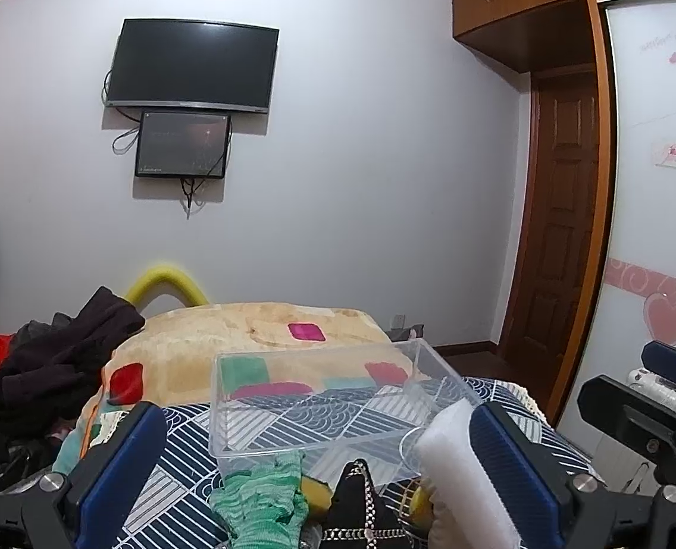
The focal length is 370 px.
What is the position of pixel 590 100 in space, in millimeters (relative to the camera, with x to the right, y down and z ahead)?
(1528, -1077, 1643)

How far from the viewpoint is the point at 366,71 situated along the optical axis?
1.692 m

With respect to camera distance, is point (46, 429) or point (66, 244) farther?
point (66, 244)

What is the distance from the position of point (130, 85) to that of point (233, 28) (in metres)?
0.522

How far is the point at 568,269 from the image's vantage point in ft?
6.186

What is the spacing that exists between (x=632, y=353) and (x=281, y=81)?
187.5 cm

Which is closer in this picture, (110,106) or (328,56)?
(110,106)

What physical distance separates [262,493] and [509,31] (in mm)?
2268

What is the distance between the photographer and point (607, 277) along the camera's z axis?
1.145m

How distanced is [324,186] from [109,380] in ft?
4.489

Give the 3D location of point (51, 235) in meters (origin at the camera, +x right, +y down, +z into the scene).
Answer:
(-1.271, -0.204, 1.264)

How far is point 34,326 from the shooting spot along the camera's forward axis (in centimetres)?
79.5

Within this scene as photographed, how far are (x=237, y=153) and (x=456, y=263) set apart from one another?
1.423 m

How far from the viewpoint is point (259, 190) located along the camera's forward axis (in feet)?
5.348

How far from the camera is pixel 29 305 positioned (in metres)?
1.263

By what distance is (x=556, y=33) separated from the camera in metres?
1.386

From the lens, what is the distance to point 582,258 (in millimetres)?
1794

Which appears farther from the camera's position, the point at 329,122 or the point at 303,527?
the point at 329,122

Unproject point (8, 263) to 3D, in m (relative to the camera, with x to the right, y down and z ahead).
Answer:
(-1.517, -0.087, 1.180)

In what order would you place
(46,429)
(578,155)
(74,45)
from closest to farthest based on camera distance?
(46,429), (74,45), (578,155)

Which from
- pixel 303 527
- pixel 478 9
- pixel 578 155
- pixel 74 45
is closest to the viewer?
pixel 303 527

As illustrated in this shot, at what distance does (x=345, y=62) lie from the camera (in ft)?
5.376

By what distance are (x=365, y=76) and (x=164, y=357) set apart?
1658 millimetres
